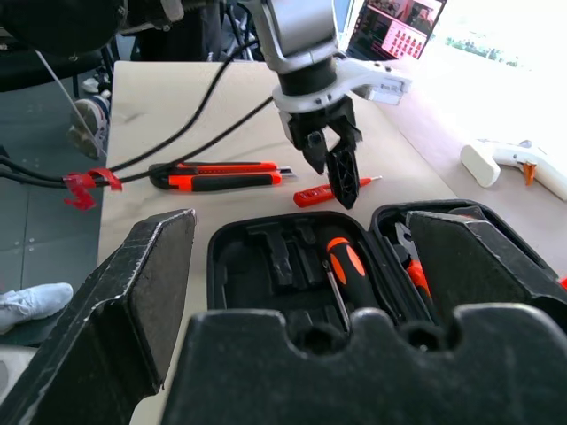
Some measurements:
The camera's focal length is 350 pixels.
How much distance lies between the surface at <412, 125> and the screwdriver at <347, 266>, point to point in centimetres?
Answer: 30.2 cm.
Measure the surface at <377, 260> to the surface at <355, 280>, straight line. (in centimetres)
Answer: 2.8 cm.
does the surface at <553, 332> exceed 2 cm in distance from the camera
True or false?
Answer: True.
